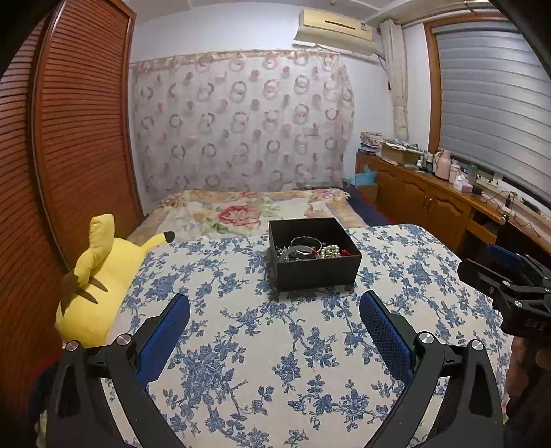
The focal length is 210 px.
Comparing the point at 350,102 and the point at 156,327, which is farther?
the point at 350,102

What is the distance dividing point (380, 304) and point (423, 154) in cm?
207.9

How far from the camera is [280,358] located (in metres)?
0.213

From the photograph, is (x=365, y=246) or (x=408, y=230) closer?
(x=365, y=246)

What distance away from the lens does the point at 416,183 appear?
137.3 centimetres

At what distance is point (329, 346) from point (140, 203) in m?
1.385

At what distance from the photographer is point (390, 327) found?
76mm

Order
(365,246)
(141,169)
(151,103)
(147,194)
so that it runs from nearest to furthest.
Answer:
(365,246) < (151,103) < (141,169) < (147,194)

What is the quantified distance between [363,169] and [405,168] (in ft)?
2.066

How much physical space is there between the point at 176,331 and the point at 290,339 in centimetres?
18.1

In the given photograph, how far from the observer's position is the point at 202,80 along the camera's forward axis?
5.125 ft

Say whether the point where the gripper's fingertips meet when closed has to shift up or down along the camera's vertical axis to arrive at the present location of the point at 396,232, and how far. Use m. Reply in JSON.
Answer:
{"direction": "up", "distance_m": 0.040}

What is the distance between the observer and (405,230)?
0.472 m

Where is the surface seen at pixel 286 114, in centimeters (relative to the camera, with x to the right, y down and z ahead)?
(10.6, -120.3, 187.7)

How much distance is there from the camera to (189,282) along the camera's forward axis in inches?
12.73

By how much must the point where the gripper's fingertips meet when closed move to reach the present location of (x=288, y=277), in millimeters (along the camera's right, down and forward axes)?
(18, 26, 165)

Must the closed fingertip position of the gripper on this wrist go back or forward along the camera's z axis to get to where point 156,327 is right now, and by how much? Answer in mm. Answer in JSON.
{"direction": "back", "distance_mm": 56}

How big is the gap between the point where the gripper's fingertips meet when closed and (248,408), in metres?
0.144

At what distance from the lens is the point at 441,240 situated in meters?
1.162

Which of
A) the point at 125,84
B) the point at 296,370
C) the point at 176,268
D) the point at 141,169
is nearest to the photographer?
the point at 296,370

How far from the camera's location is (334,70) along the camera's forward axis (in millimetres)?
1671

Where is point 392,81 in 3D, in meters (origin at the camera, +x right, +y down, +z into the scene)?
(1.244, -1.632, 1.558)

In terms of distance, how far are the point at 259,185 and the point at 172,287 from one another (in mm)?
1979

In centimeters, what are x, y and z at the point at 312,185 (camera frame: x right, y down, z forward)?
(41.4, -54.5, 227.3)

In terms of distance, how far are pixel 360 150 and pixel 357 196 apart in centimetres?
107.9

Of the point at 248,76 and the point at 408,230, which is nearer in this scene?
the point at 408,230

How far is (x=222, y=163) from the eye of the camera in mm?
2009
